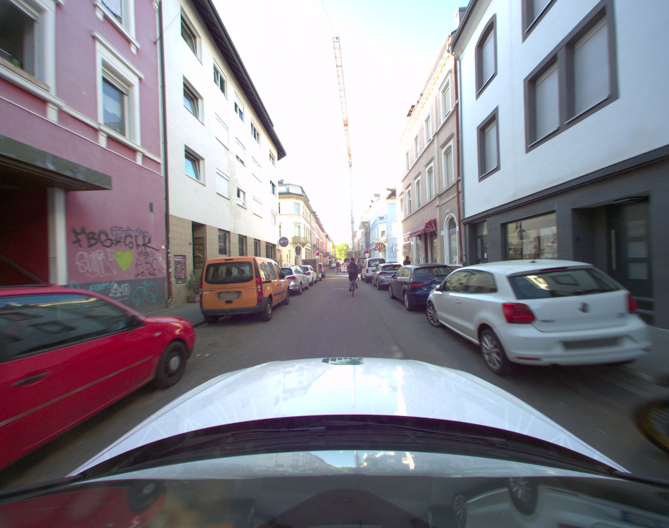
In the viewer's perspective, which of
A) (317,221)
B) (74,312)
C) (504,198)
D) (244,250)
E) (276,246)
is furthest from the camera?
(317,221)

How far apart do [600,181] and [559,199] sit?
3.49ft

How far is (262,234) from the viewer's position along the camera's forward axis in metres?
19.6

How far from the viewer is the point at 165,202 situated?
8.83 m

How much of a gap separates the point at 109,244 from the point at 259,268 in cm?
399

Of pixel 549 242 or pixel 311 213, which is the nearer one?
pixel 549 242

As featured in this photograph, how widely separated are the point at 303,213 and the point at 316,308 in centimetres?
3415

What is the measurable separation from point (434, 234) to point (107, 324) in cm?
1673

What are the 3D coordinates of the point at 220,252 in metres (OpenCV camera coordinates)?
(-6.19, -0.53, 13.01)

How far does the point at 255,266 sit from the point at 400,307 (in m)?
4.82

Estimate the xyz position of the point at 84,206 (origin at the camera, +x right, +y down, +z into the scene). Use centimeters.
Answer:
(-610, -132, 598)

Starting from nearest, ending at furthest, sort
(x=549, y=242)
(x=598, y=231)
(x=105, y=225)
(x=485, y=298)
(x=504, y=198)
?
(x=485, y=298) → (x=598, y=231) → (x=105, y=225) → (x=549, y=242) → (x=504, y=198)

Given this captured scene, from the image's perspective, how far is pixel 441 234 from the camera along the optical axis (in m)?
14.3

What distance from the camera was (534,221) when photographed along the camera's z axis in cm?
771

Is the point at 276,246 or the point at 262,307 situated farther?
the point at 276,246

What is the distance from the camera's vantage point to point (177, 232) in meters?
9.44

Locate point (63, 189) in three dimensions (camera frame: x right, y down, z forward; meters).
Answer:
(-6.08, -1.59, 5.52)

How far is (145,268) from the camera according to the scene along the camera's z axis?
7773 millimetres

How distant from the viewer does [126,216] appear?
7.14 m

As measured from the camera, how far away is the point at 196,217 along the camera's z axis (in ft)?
35.4

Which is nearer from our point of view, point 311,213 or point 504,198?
point 504,198

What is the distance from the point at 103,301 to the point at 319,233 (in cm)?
6565

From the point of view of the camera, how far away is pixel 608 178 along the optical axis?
207 inches
